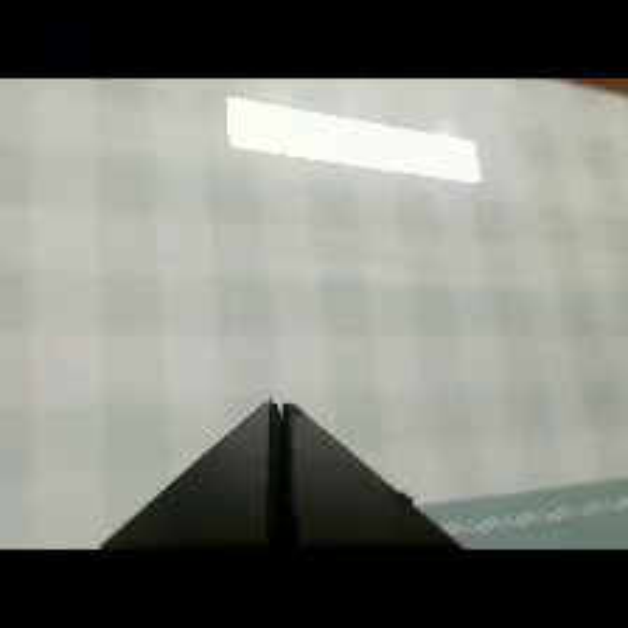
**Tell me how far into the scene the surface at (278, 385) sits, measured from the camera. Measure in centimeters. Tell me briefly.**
The camera is separated from the surface at (278, 385) by 45.3cm.

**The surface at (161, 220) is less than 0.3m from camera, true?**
No.

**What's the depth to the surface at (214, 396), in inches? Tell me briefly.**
The distance between the lens and the surface at (214, 396) is 17.0in.

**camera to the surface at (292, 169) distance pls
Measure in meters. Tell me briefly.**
Measured from the camera, the surface at (292, 169) is 0.510m away.

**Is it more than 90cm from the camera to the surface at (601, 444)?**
No.

